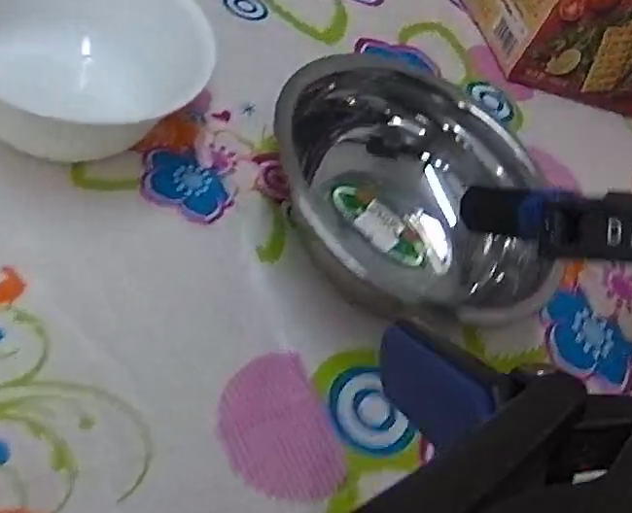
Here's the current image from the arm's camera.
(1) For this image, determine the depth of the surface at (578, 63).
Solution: 46.7 centimetres.
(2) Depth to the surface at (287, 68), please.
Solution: 37.6 centimetres.
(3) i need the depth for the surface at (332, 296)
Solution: 29.9 centimetres.
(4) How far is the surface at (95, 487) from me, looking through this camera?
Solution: 21.1 centimetres.
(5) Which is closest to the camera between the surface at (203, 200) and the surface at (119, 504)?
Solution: The surface at (119, 504).
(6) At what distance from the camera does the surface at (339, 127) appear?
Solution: 32.0 centimetres.
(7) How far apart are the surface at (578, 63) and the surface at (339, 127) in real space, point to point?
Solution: 23.8 centimetres.
